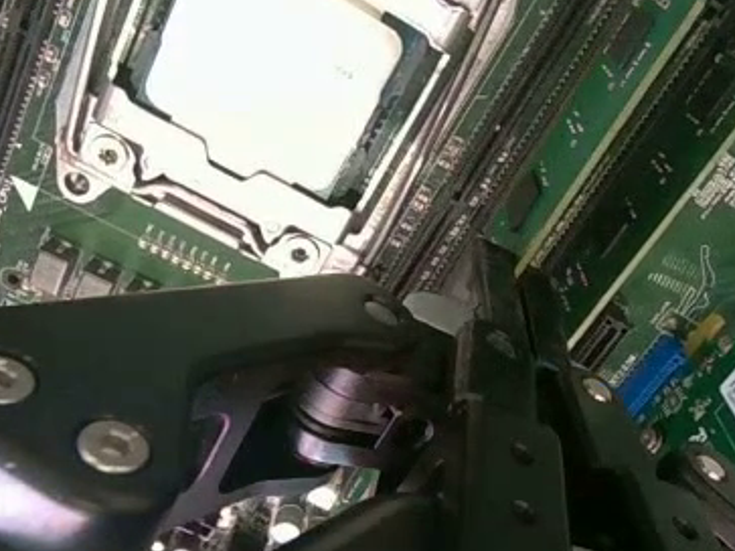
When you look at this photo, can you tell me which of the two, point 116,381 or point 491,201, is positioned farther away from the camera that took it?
Point 491,201 is further.
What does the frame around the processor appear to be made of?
Shiny silver metal
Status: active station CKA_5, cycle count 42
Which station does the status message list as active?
CKA_5
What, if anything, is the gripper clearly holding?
Nothing that can be clearly seen
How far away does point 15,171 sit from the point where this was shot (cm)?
It's 19.0 cm away.
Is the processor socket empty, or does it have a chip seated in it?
The socket has a chip seated in it.
